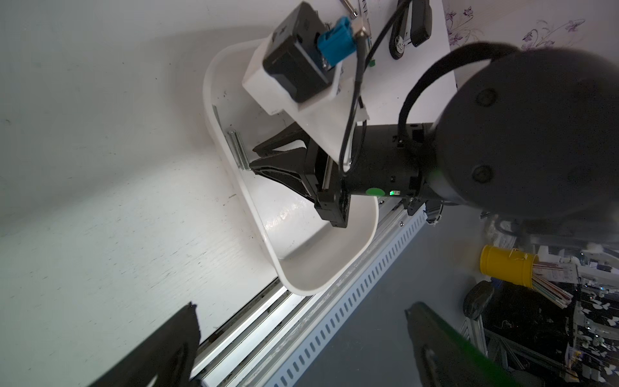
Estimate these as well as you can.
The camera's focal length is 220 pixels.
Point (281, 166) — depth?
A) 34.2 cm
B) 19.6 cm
B)
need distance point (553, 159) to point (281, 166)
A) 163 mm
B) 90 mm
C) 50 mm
A)
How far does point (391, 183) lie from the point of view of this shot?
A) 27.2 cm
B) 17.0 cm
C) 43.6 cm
B)
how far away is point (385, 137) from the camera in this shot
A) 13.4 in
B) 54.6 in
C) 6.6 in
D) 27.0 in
C)
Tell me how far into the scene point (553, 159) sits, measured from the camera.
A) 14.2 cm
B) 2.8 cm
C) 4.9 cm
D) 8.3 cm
D)
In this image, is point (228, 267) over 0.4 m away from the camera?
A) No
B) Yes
A)
